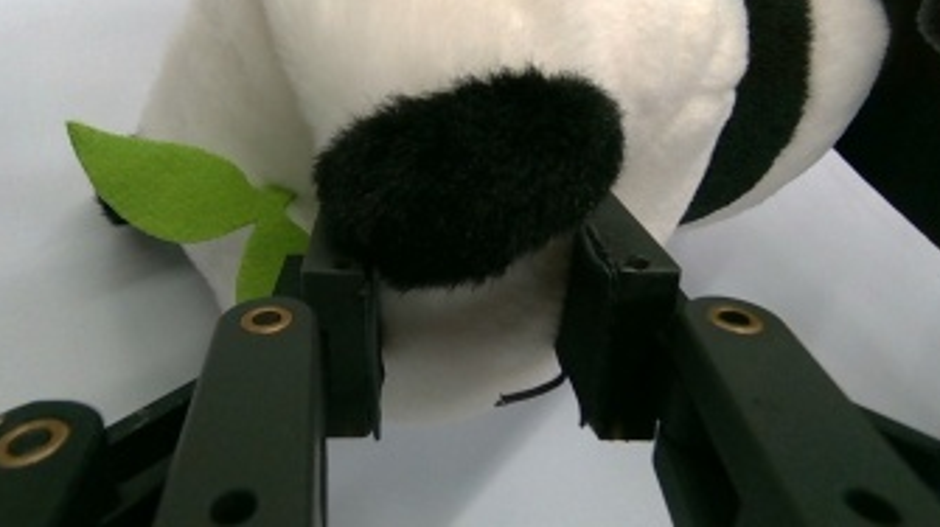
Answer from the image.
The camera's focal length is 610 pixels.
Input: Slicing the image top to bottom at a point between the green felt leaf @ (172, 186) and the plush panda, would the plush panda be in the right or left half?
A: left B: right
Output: B
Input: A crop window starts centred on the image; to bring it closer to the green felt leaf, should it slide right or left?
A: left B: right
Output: A
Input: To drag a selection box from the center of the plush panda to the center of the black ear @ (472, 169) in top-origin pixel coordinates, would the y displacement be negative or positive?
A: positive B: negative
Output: A
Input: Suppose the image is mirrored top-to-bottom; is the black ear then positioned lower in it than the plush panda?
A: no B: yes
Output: A
